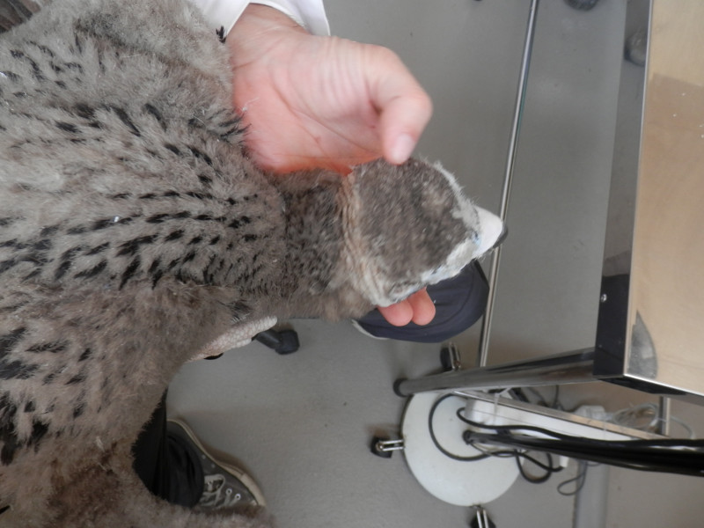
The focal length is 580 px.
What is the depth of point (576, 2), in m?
1.722
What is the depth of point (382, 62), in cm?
84.4
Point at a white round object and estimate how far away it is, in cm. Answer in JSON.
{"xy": [447, 467], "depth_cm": 134.9}
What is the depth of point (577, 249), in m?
1.549
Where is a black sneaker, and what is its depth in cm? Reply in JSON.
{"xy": [219, 476], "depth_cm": 127.3}
